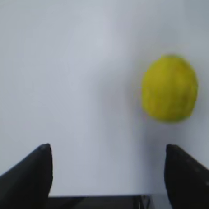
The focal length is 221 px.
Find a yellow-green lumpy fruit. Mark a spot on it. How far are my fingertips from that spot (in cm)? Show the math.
Where the fingertips would meet: at (108, 161), depth ≈ 12.0 cm
Yellow-green lumpy fruit: at (170, 88), depth ≈ 22.3 cm
Ahead = object depth − fingertip depth = 22.3 − 12.0 = 10.3 cm
Right of the fingertips ≈ 6.4 cm
Down from the fingertips ≈ -4.6 cm
Total distance = √(ahead² + right² + down²) = √(10.3² + 6.4² + (-4.6)²) = 13.0 cm
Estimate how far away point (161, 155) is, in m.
0.305
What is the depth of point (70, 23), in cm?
28.6
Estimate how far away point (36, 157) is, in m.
0.100
